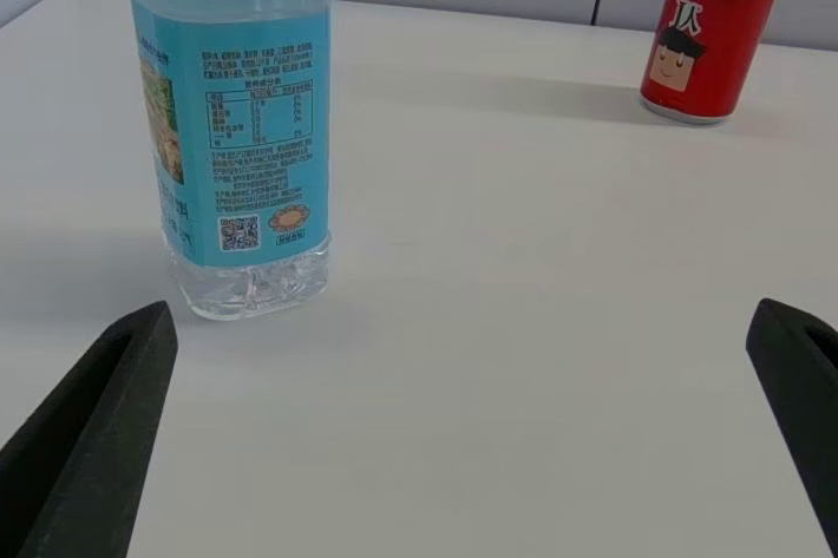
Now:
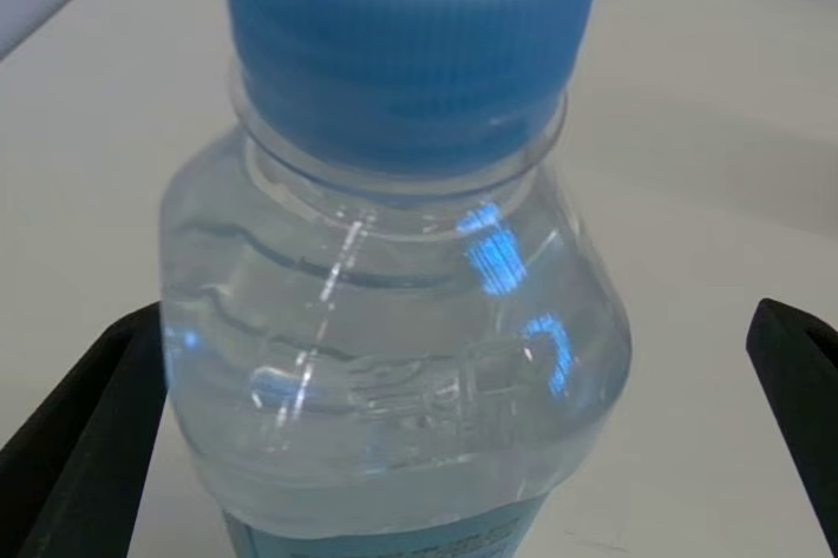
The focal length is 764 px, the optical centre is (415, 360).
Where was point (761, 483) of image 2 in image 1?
[496, 211]
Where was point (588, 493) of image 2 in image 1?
[388, 226]
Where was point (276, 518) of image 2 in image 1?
[193, 10]
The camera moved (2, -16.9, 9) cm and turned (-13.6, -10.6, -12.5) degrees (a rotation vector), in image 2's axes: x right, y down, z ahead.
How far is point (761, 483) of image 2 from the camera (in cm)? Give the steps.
Match in image 1: (496, 211)
Lens distortion: small
With the camera's turn undone = (496, 211) rotated by (13.6, 10.6, 12.5) degrees = (712, 40)
Shift in y = 40 - 483 = -443 px
Pixels from centre = 40 - 360 = -320 px
Depth = (focal length * move down - pixels from centre * move ahead) / shift = (764 * (-16.9) - (-320) * 9) / (-443) = (-12911.6 - (-2880)) / (-443) = -10031.6 / (-443) = 22.6 cm
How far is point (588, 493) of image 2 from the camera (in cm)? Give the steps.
Match in image 1: (388, 226)
Lens distortion: small
With the camera's turn undone = (388, 226) rotated by (13.6, 10.6, 12.5) degrees = (587, 38)
Shift in y = 38 - 493 = -455 px
Pixels from centre = 38 - 360 = -322 px
Depth = (focal length * move down - pixels from centre * move ahead) / shift = (764 * (-16.9) - (-322) * 9) / (-455) = (-12911.6 - (-2898)) / (-455) = -10013.6 / (-455) = 22.0 cm
